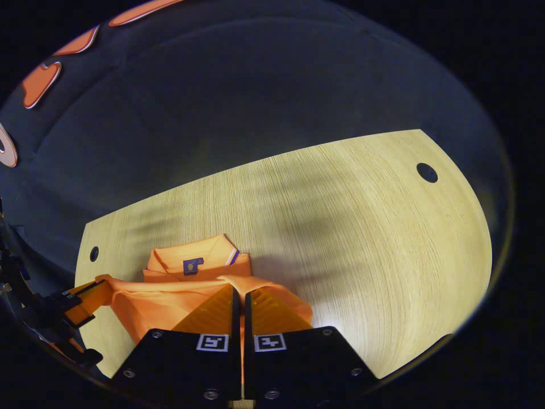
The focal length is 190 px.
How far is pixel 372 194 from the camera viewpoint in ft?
0.898

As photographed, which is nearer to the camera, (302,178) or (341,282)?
(341,282)

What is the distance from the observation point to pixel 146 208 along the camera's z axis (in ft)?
1.169

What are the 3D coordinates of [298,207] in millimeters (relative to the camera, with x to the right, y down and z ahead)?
(43, 4, 290)

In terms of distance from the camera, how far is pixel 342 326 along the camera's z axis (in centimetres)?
17.1

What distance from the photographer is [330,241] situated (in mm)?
246

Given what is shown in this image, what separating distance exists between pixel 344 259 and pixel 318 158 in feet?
0.708

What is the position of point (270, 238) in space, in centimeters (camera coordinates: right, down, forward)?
(-0.2, 5.7, 26.8)

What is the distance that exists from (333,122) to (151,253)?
0.445 metres

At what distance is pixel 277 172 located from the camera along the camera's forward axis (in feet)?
1.122

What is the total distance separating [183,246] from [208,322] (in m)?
0.227

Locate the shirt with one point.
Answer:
(158, 304)

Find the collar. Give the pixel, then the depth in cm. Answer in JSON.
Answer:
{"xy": [194, 258], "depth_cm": 26.1}

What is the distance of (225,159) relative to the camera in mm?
337

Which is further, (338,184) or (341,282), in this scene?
(338,184)

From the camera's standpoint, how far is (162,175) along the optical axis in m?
0.324

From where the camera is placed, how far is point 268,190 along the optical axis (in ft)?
1.054

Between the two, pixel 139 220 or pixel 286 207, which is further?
pixel 139 220

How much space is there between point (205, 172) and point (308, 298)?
12.86 inches

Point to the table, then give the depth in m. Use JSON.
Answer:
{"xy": [356, 228], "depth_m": 0.249}
